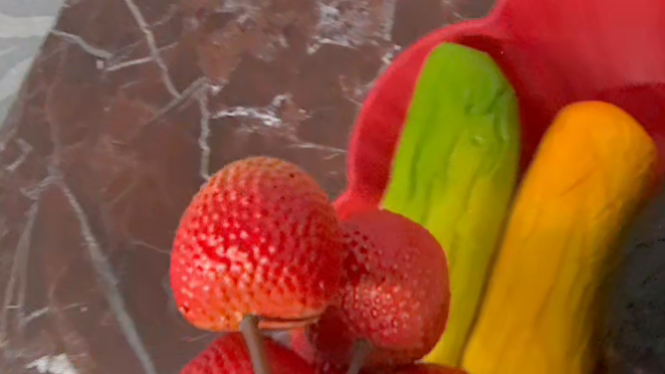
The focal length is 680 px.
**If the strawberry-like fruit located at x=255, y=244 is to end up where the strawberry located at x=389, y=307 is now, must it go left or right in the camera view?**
right

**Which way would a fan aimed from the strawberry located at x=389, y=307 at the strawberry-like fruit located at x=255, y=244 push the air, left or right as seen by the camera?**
left

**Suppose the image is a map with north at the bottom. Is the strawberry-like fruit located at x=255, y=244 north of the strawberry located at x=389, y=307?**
no

